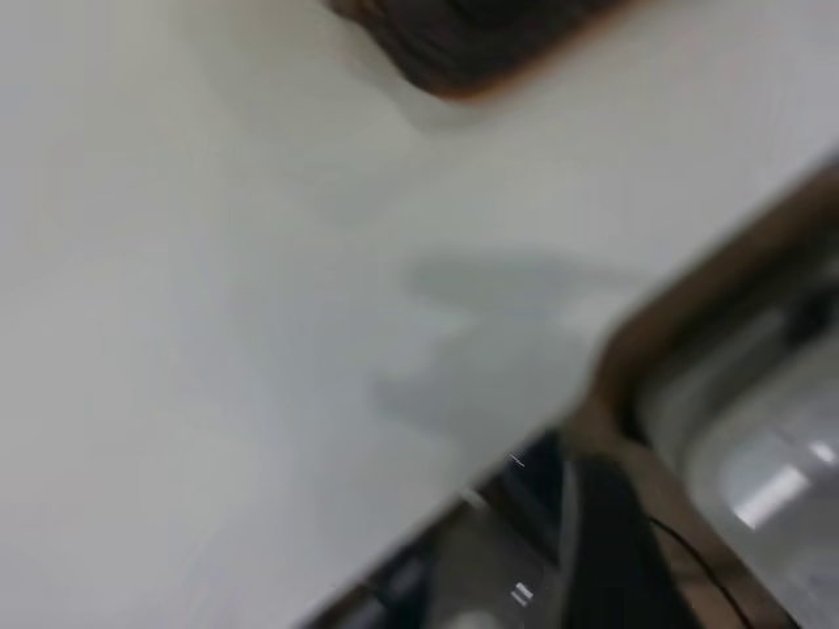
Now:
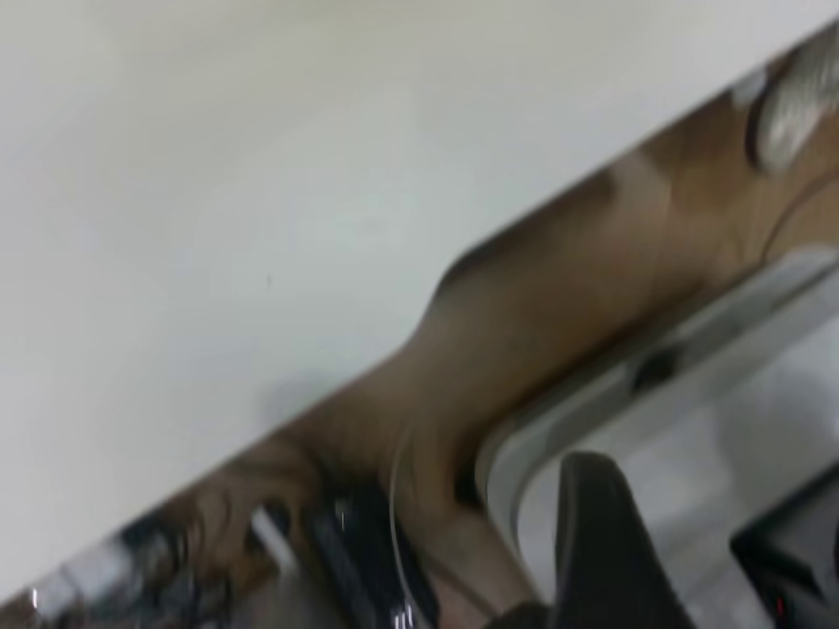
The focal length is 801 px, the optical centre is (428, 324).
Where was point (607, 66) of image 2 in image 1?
[722, 134]
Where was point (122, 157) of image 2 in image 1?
[327, 295]
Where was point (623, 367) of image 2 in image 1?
[778, 313]
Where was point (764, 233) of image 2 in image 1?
out of view
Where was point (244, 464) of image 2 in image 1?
hidden
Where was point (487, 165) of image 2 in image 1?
[623, 243]
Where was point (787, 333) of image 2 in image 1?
out of view
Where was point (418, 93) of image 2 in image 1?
[554, 194]
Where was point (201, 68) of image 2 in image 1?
[373, 212]
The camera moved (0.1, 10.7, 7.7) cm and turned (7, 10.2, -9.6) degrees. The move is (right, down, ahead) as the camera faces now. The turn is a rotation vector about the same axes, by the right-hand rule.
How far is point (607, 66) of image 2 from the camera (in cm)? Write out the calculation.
Same point in image 1: (722, 134)
Lens distortion: small
Without the rotation = (722, 134) rotated by (-7, -10.2, 9.6) degrees = (583, 278)
Shift in y = 278 - 66 = 212 px
Pixels from centre = 278 - 324 = -46 px
Depth = (focal length * move down - pixels from centre * move ahead) / shift = (801 * 10.7 - (-46) * 7.7) / 212 = (8570.7 - (-354.2)) / 212 = 8924.9 / 212 = 42.1 cm
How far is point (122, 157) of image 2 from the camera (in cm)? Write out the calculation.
Same point in image 1: (327, 295)
Lens distortion: small
Without the rotation = (327, 295) rotated by (-7, -10.2, 9.6) degrees = (176, 364)
Shift in y = 364 - 157 = 207 px
Pixels from centre = 364 - 324 = 40 px
Depth = (focal length * move down - pixels from centre * move ahead) / shift = (801 * 10.7 - 40 * 7.7) / 207 = (8570.7 - 308) / 207 = 8262.7 / 207 = 39.9 cm
